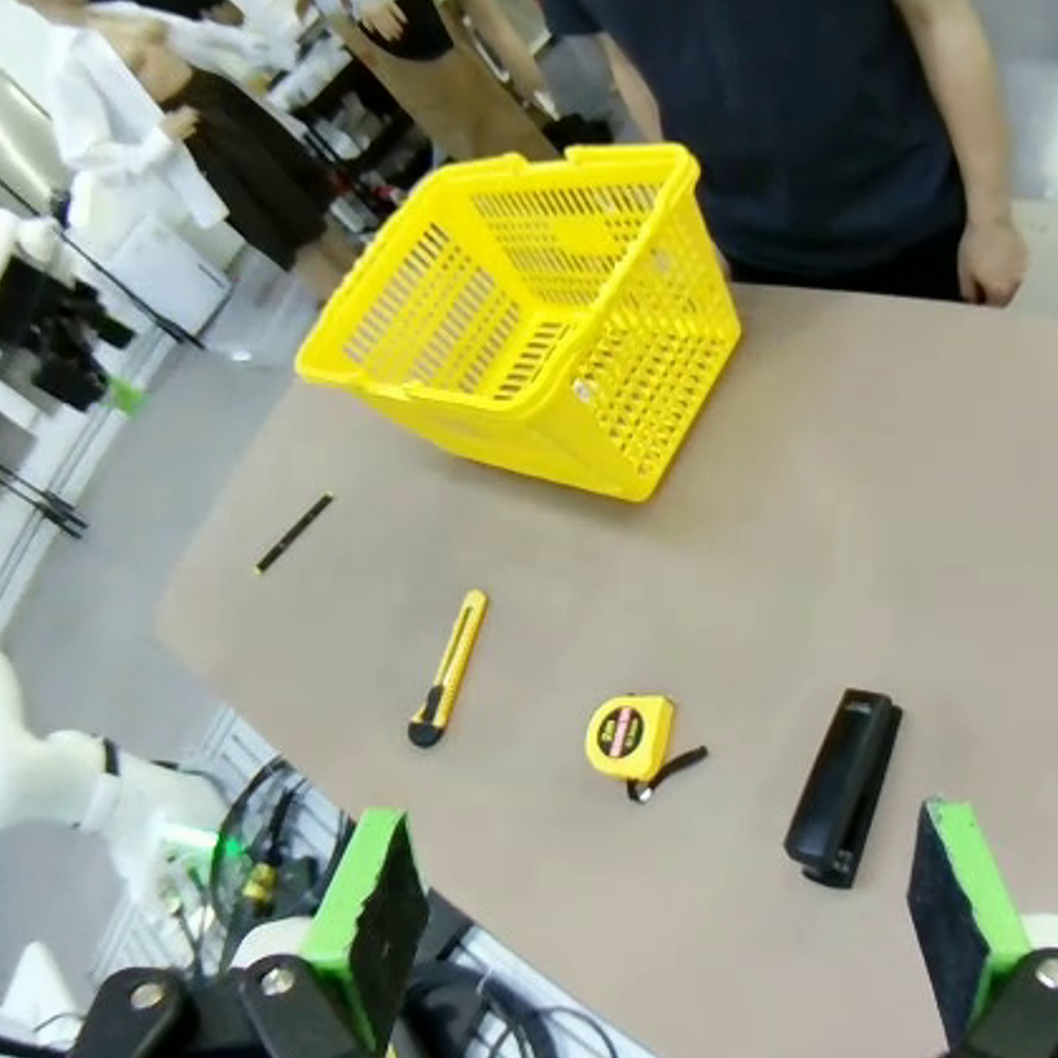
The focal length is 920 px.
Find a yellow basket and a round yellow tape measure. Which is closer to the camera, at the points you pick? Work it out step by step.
Yellow basket: pixel (540, 321), depth ≈ 94.8 cm
Round yellow tape measure: pixel (631, 731), depth ≈ 63.7 cm
Depths: 63.7 < 94.8
Closer to the camera: round yellow tape measure
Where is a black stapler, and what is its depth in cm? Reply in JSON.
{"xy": [824, 840], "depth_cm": 49.9}
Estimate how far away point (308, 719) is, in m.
0.843
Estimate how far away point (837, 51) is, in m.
0.719
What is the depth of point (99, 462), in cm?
386.2
